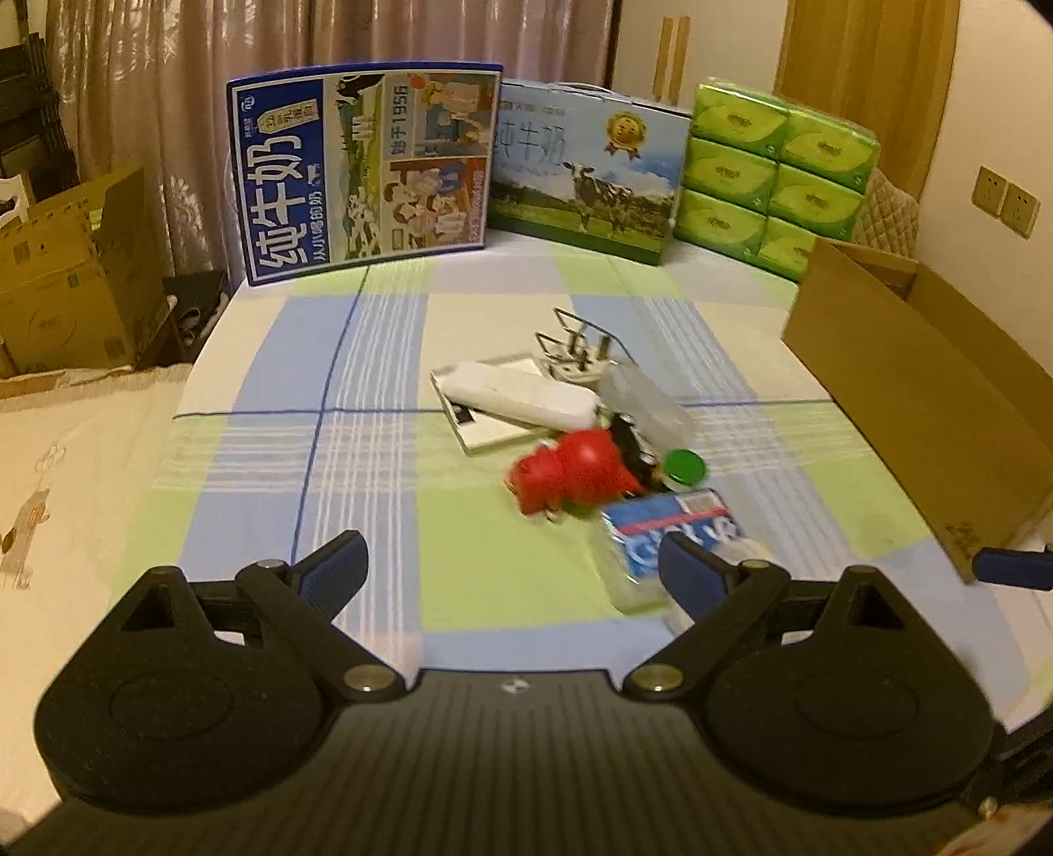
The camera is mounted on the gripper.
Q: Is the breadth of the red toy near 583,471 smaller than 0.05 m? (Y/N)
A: Y.
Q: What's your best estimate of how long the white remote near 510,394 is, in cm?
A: 11.5 cm.
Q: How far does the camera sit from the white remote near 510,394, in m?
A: 0.343 m.
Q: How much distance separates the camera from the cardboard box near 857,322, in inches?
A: 14.4 in.
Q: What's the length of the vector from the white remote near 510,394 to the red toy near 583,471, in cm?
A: 9.2 cm.
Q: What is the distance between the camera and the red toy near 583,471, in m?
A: 0.276 m.
